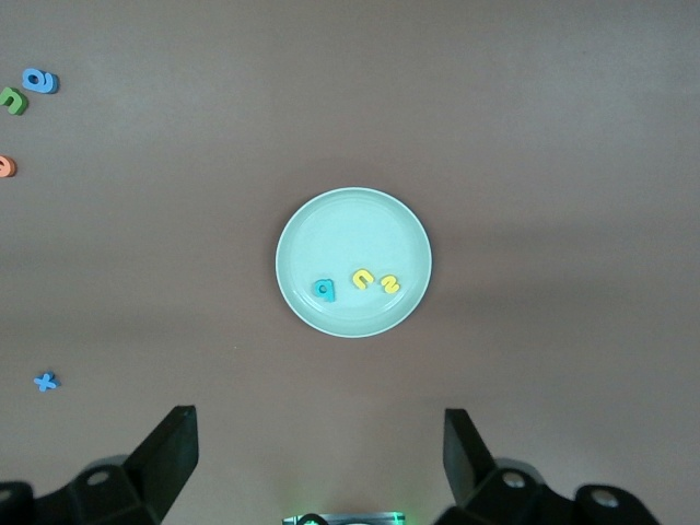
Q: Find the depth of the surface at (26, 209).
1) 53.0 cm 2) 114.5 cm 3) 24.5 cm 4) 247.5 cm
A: 1
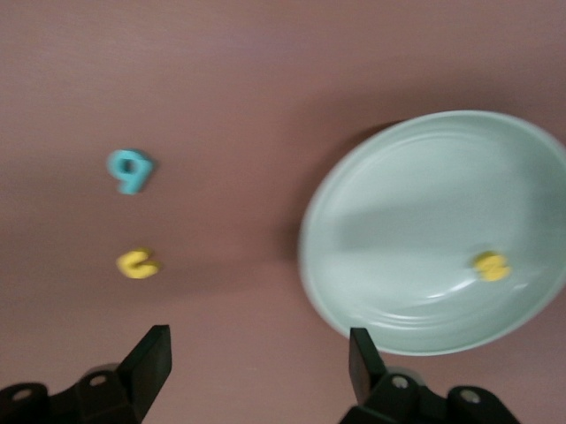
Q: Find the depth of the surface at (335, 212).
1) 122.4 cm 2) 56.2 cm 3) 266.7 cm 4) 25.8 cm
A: 4
